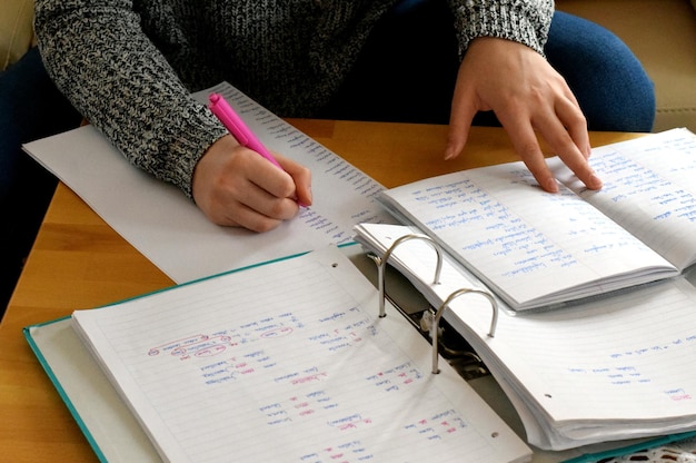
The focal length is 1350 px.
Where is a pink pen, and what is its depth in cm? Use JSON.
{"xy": [238, 127], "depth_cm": 105.3}
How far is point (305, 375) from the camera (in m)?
0.892
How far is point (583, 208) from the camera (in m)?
1.040
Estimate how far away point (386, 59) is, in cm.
131.6
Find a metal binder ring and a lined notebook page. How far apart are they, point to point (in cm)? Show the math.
Metal binder ring: at (443, 309), depth ≈ 87.8 cm
Lined notebook page: at (524, 234), depth ≈ 100.6 cm
Gap in the image plane ≈ 8.5 cm
Depth gap = 100.6 − 87.8 = 12.8 cm
Total distance = √(gap in the image plane² + depth gap²) = √(8.5² + 12.8²) = 15.4 cm
